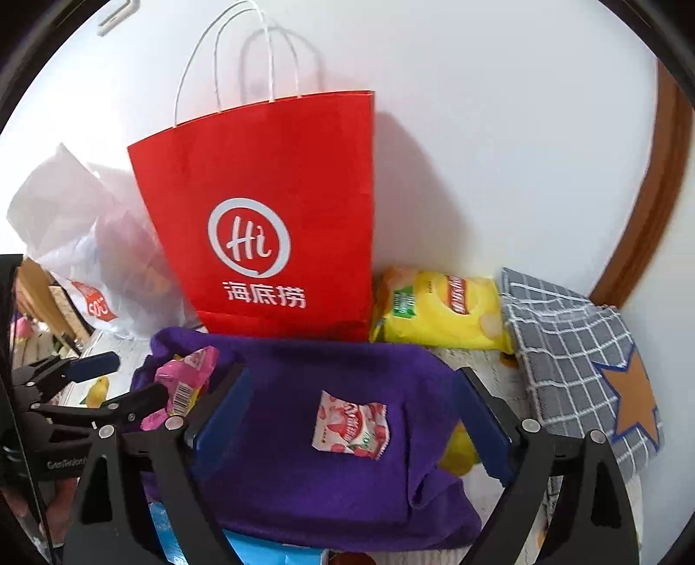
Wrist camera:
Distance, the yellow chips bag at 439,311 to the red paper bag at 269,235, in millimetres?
207 mm
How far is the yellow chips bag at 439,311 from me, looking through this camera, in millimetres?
307 mm
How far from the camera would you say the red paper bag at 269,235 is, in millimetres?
217 mm
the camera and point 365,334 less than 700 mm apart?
yes
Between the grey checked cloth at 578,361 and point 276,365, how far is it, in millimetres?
399 mm
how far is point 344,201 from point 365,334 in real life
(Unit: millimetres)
158 mm
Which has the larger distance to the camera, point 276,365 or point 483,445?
point 276,365
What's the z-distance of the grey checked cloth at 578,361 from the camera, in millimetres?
263 mm
